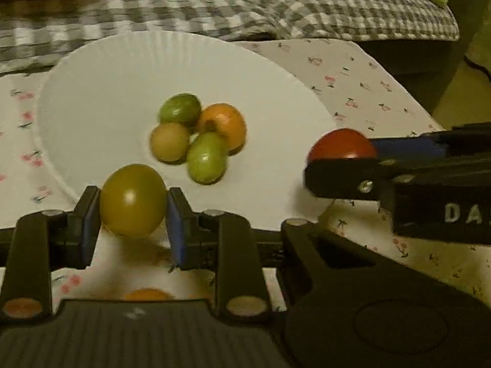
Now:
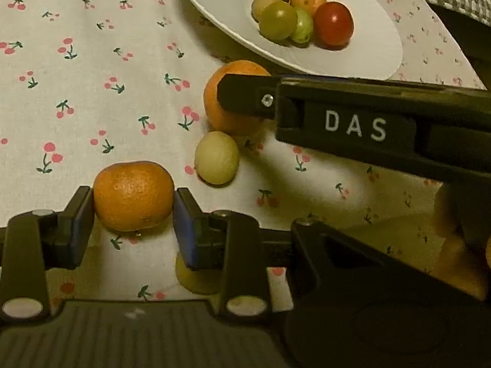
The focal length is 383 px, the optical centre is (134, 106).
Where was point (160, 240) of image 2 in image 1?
out of view
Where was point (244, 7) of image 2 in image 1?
[140, 141]
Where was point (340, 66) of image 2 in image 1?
[267, 199]
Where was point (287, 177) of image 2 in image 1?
out of view
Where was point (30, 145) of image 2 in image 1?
out of view
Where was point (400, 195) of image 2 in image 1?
hidden
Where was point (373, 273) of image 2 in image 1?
on the gripper
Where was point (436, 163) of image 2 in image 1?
on the gripper
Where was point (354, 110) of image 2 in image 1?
on the gripper
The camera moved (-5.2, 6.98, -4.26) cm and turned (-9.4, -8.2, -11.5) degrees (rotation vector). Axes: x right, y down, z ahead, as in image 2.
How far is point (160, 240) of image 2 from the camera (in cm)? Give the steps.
Match in image 1: out of view, so can't triangulate
Depth by eye ≈ 17.3 cm
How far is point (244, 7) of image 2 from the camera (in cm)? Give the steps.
Match in image 1: (140, 141)
Lens distortion: too large to triangulate
Depth by eye ≈ 30.2 cm
